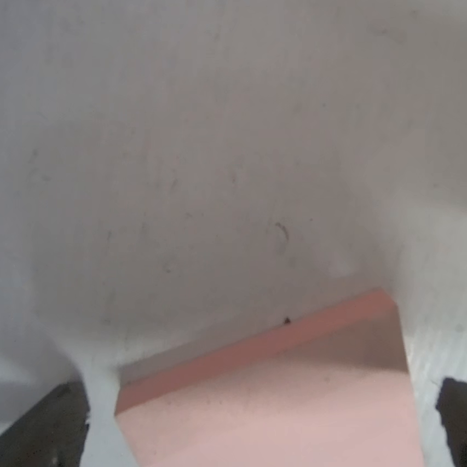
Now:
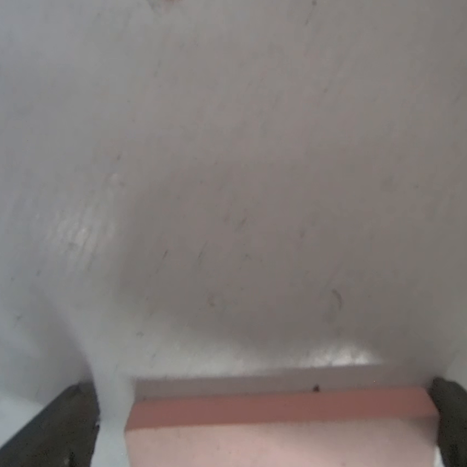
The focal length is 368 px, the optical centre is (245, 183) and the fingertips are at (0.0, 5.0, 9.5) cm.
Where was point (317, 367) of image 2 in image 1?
[282, 301]
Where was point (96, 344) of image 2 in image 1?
[69, 344]
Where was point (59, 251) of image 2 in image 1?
[0, 264]
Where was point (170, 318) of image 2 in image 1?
[132, 296]
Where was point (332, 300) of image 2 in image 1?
[278, 233]
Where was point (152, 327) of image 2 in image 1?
[117, 311]
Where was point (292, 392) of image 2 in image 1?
[266, 331]
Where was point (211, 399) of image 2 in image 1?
[187, 358]
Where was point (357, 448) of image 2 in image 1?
[335, 359]
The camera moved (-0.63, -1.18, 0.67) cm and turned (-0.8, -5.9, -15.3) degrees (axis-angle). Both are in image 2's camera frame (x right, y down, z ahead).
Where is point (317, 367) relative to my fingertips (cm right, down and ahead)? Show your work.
In image 1: (282, 301)
Lens distortion: small
With the camera's turn undone = (282, 301) rotated by (0.8, 5.9, 15.3) degrees = (288, 307)
Shift in y = 307 - 367 = -60 px
Pixels from centre = 307 - 183 = 124 px
Depth = (focal length * move down - pixels from centre * move ahead) / shift = (368 * (-1.18) - 124 * 0.67) / (-60) = (-434.24 - 83.08) / (-60) = -517.32 / (-60) = 8.6 cm
Right of the camera ~ 1.6 cm
Down from the camera ~ 4.0 cm
From the fingertips = (right, down, depth) - fingertips = (1.6, 4.0, 8.6) - (0.0, 5.0, 9.5) = (1.6, -1.0, -0.9) cm
Between the fingers? maybe
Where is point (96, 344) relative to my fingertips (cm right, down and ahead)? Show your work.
In image 1: (69, 344)
Lens distortion: small
With the camera's turn undone = (69, 344) rotated by (0.8, 5.9, 15.3) degrees = (81, 286)
Shift in y = 286 - 344 = -58 px
Pixels from centre = 286 - 183 = 103 px
Depth = (focal length * move down - pixels from centre * move ahead) / shift = (368 * (-1.18) - 103 * 0.67) / (-58) = (-434.24 - 69.01) / (-58) = -503.25 / (-58) = 8.7 cm
Right of the camera ~ -3.6 cm
Down from the camera ~ 3.6 cm
From the fingertips = (right, down, depth) - fingertips = (-3.6, 3.6, 8.7) - (0.0, 5.0, 9.5) = (-3.6, -1.4, -0.8) cm
Between the fingers? maybe
